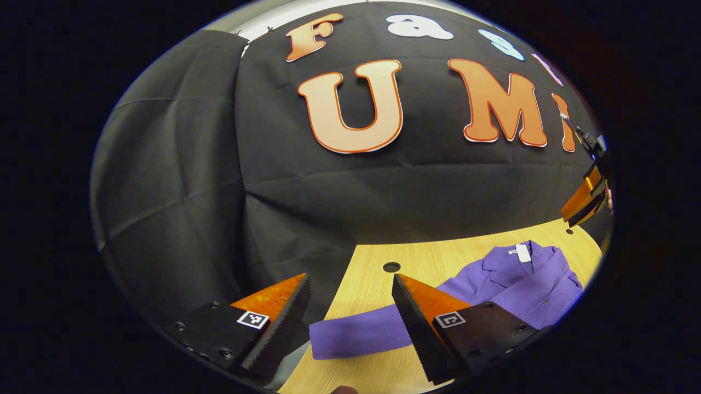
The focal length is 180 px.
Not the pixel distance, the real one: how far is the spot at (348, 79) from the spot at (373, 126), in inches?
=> 7.9 inches
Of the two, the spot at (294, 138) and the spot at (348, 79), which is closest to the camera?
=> the spot at (348, 79)
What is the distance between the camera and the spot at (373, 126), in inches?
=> 18.5 inches
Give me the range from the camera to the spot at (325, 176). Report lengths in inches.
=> 23.4 inches
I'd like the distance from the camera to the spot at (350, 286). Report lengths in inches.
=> 16.9 inches
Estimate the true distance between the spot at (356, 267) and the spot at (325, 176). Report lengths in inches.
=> 14.1 inches
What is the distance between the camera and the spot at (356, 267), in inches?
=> 20.4 inches
